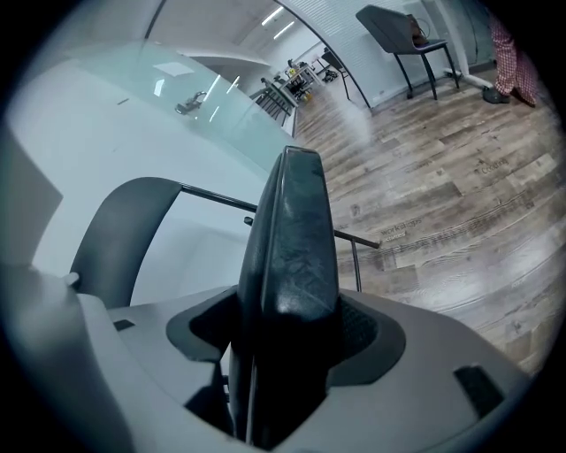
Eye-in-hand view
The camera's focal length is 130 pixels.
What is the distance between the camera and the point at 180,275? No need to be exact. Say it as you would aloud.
sixteen inches
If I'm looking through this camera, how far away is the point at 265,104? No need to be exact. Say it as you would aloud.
ninety-three inches
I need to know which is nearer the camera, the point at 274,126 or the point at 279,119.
the point at 274,126
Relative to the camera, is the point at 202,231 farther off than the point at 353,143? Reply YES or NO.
NO
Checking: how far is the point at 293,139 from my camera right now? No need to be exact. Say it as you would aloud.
fifty-four inches
